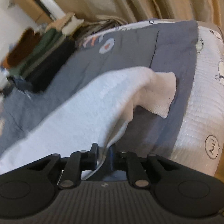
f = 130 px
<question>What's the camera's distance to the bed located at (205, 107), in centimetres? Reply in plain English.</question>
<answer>The z-distance from the camera to the bed located at (205, 107) is 15.9 centimetres.</answer>
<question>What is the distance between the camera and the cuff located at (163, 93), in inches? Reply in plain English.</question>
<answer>The camera is separated from the cuff located at (163, 93) by 6.6 inches.</answer>
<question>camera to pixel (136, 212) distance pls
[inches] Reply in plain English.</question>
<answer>Measured from the camera, pixel (136, 212) is 1.5 inches away.</answer>
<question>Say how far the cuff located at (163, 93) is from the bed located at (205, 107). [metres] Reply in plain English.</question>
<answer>The real-world distance between the cuff located at (163, 93) and the bed located at (205, 107) is approximately 0.076 metres.</answer>
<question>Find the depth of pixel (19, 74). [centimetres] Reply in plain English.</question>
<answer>The camera sees pixel (19, 74) at a depth of 36.2 centimetres.</answer>
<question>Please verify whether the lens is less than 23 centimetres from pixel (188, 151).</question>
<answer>Yes</answer>
